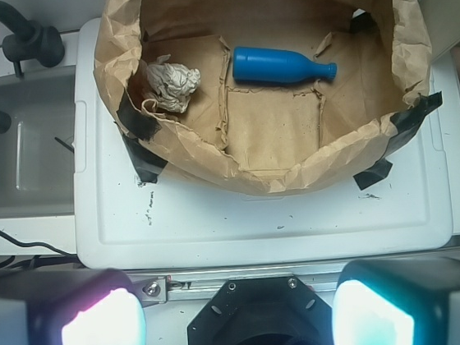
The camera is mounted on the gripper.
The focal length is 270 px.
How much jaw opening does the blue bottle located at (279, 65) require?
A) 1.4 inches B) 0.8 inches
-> A
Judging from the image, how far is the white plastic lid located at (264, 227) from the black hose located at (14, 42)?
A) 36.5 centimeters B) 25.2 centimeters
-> A
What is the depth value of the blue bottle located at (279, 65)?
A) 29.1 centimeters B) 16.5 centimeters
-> A
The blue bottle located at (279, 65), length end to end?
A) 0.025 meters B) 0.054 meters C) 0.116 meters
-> C
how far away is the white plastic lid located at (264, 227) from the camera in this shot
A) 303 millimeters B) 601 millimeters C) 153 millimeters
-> A
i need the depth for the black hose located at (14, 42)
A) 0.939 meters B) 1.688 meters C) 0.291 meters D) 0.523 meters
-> C
